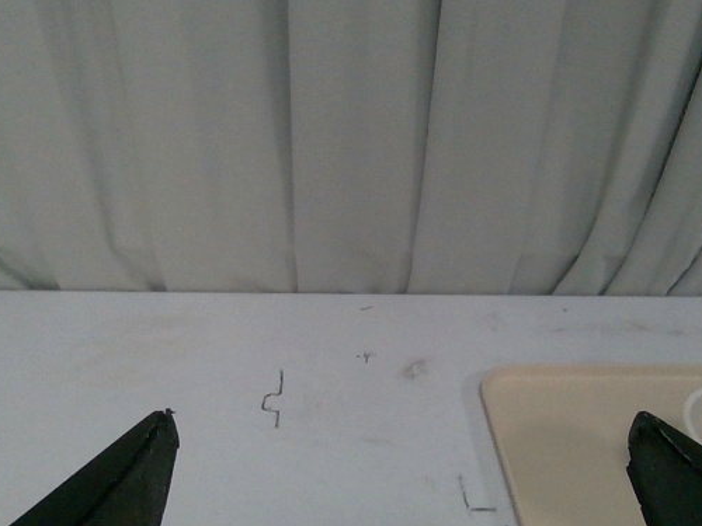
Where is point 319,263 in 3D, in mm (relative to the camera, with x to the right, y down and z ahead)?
(-33, 0, 580)

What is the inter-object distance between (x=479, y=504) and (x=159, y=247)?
38.3 centimetres

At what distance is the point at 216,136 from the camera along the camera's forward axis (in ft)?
1.61

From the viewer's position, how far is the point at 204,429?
0.43 meters

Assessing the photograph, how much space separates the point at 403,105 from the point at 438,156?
5.6 cm

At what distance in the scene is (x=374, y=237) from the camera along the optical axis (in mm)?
560

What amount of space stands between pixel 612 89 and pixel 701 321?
0.27 meters

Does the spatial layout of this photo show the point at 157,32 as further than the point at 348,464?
Yes

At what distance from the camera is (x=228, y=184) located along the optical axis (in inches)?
20.50

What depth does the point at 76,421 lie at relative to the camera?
44.1 centimetres

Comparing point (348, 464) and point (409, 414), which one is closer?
point (348, 464)

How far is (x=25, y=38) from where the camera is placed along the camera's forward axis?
0.45 meters

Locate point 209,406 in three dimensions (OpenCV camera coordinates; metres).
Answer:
(-0.117, 0.119, 0.458)

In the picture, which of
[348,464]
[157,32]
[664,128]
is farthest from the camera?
[664,128]

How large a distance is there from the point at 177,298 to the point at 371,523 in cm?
34.4

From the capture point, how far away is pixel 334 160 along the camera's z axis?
0.51 m

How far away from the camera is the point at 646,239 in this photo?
0.56 m

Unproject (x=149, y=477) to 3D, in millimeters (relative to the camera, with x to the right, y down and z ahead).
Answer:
(-32, 34, 86)

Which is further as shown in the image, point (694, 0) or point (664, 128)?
point (664, 128)

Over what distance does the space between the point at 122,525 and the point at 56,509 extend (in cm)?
1.1

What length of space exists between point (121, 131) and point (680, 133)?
1.612ft

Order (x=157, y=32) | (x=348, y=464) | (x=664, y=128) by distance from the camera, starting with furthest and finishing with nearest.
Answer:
(x=664, y=128) > (x=157, y=32) > (x=348, y=464)

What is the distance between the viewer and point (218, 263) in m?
0.58
